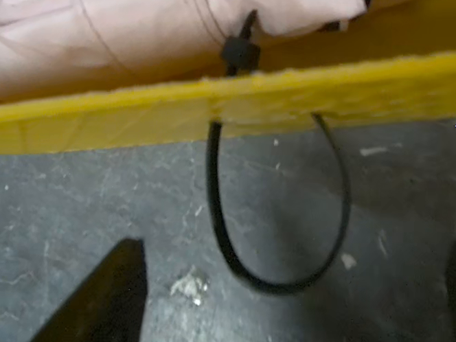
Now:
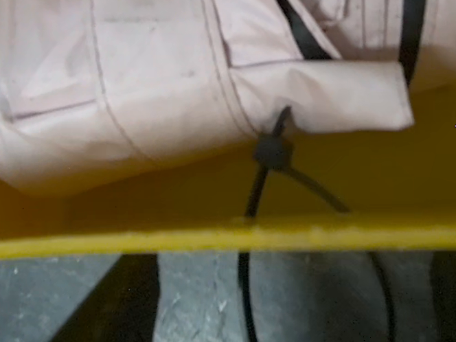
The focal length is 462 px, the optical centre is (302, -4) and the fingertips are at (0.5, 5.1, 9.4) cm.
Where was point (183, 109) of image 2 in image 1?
[155, 12]
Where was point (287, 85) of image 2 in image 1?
out of view
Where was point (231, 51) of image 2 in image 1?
out of view
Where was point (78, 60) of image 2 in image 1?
out of view
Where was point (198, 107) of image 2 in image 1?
[169, 10]
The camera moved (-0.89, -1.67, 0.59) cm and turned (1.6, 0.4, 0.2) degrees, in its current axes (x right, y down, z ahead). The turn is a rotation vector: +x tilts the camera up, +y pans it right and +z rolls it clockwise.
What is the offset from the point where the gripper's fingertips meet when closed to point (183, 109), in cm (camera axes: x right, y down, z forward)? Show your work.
Same point in image 1: (155, 12)
Lens distortion: small
Without the rotation = (155, 12) rotated by (-1.6, -0.4, -0.2) degrees = (151, 26)
Parallax in y = 26 - 109 = -83 px
Pixels from centre = 26 - (-4) = 30 px
Depth = (focal length * move down - pixels from centre * move ahead) / parallax = (462 * (-1.67) - 30 * 0.59) / (-83) = (-771.54 - 17.7) / (-83) = -789.24 / (-83) = 9.5 cm
Right of the camera = (x - centre x) * depth / focal length = (183 - 302) * 9.5 / 462 = -2.4 cm
Down from the camera = (y - centre y) * depth / focal length = (109 - (-4)) * 9.5 / 462 = 2.3 cm
Offset = (right, down, depth) - fingertips = (-2.4, 2.3, 9.5) - (0.5, 5.1, 9.4) = (-2.9, -2.8, 0.1) cm
Would the fingertips close on that exact spot? no
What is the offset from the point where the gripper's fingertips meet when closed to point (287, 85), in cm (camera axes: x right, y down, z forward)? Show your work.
Same point in image 1: out of view, so can't triangulate
Depth by eye: about 9.5 cm
Right of the camera = (x - centre x) * depth / focal length = (287 - 302) * 9.5 / 462 = -0.3 cm
Down from the camera = (y - centre y) * depth / focal length = (85 - (-4)) * 9.5 / 462 = 1.8 cm
Offset = (right, down, depth) - fingertips = (-0.3, 1.8, 9.5) - (0.5, 5.1, 9.4) = (-0.8, -3.3, 0.1) cm
Would the fingertips close on that exact spot? no
